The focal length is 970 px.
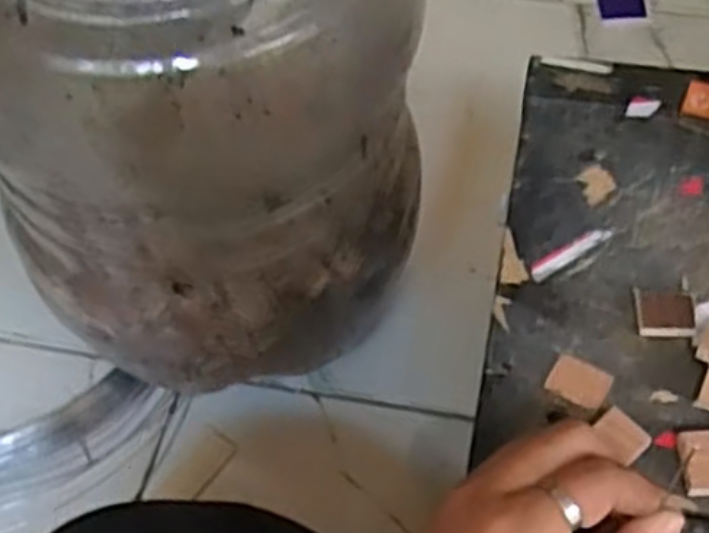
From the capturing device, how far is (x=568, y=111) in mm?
474

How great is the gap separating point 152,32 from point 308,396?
0.993ft

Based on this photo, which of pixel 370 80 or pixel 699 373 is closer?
pixel 699 373

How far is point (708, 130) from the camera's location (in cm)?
46.1

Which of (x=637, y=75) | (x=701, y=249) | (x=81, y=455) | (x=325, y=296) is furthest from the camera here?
(x=81, y=455)

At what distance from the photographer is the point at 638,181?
44.6 centimetres

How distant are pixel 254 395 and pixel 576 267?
0.271 meters

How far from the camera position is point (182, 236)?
469 mm

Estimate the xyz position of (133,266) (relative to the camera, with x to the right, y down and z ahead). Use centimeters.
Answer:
(-10.9, 0.1, 49.1)

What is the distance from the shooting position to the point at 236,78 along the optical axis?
0.392 m

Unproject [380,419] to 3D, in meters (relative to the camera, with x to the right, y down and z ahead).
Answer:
(0.017, 0.097, 0.610)

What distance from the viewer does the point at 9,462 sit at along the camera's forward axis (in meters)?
0.593

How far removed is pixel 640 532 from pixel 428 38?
0.566m

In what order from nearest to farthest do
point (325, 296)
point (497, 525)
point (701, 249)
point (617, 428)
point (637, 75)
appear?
point (497, 525) < point (617, 428) < point (701, 249) < point (637, 75) < point (325, 296)

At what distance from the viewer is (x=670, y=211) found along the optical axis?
0.434 metres

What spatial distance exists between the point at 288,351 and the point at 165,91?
211 mm

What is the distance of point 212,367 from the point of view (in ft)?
1.818

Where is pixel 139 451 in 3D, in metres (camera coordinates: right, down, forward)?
(-0.134, 0.116, 0.609)

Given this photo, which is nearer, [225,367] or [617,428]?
[617,428]

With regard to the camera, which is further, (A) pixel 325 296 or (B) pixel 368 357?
(B) pixel 368 357

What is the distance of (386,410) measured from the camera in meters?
0.614

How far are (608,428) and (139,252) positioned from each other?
0.796 feet

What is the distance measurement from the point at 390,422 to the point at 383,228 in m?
0.134
